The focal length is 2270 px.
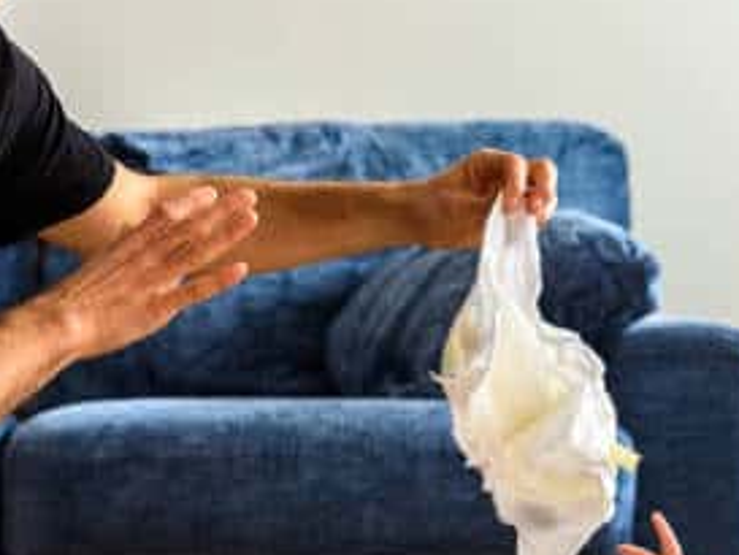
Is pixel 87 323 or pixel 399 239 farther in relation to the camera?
pixel 399 239

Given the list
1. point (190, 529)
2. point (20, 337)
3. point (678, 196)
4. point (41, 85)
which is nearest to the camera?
point (20, 337)

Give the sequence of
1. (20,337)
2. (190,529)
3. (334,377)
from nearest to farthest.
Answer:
1. (20,337)
2. (190,529)
3. (334,377)

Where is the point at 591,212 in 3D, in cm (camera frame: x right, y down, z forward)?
(36, -10, 366)

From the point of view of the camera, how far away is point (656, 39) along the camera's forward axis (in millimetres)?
4081

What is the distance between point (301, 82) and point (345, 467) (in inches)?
54.2

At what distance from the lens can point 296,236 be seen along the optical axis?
218 cm

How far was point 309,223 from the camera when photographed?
2183 millimetres

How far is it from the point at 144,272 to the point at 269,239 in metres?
0.50

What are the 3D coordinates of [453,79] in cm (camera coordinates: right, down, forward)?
(15, -36, 409)

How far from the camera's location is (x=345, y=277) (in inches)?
140

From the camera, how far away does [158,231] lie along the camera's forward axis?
5.51 ft

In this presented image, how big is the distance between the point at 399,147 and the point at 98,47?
703 mm

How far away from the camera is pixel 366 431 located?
289 cm

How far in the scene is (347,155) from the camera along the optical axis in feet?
12.1

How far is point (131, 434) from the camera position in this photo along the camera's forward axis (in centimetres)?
291

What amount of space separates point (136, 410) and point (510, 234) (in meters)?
0.98

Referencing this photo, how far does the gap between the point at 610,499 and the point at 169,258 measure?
2.19 feet

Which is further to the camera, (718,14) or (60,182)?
(718,14)

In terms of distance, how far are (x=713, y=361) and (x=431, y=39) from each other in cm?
127

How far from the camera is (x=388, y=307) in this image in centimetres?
327

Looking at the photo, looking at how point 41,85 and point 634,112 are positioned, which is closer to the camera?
point 41,85

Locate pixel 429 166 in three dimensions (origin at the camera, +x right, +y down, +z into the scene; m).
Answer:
(0.10, -0.18, 3.68)
